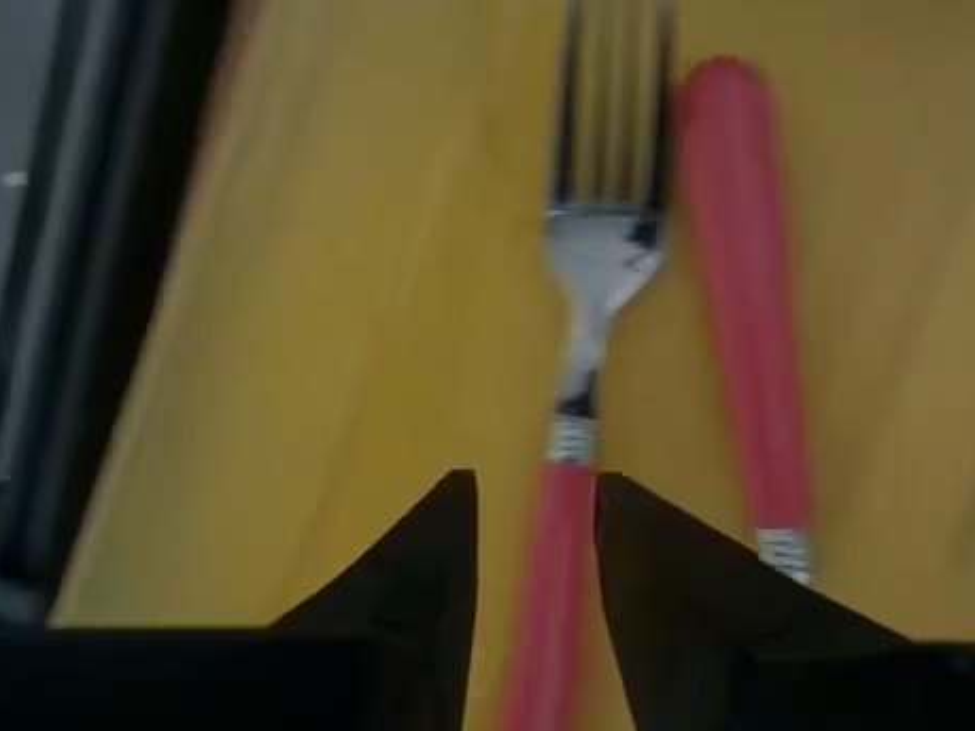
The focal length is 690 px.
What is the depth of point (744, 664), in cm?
6.1
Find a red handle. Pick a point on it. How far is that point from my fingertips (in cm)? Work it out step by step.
Where the fingertips would meet: pixel (555, 509), depth ~ 11.0 cm
Red handle: pixel (544, 649), depth ~ 15.1 cm
Ahead = object depth - fingertip depth = 15.1 - 11.0 = 4.1 cm
Right of the fingertips ~ 0.2 cm
Down from the fingertips ~ 3.8 cm
Straight-line distance = sqrt(ahead**2 + right**2 + down**2) = sqrt(4.1**2 + 0.2**2 + 3.8**2) = 5.6 cm
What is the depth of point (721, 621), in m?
0.064
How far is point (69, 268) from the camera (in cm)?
17.7
